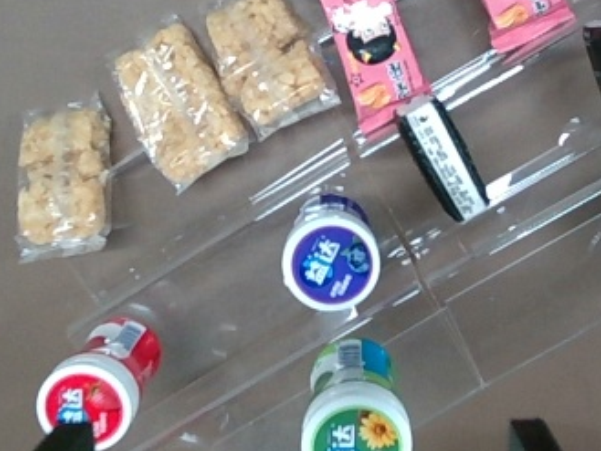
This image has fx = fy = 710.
Query: Say the depth of point (x=190, y=141). [m]
Result: 0.509m
Query: Guess how far the green-lidded white gum bottle near (x=355, y=435) is from the lens. [m]
Result: 0.348m
Query: How far does the green-lidded white gum bottle near (x=355, y=435) sit from point (x=190, y=141) in m?
Result: 0.252m
Query: Checking: how far is point (x=53, y=48) from my camera right now in m?
Result: 0.546m
Query: Give the depth of point (x=313, y=181) relative to the camera. [m]
Result: 0.554m
Query: Camera distance of point (x=94, y=75) in m?
Result: 0.548m
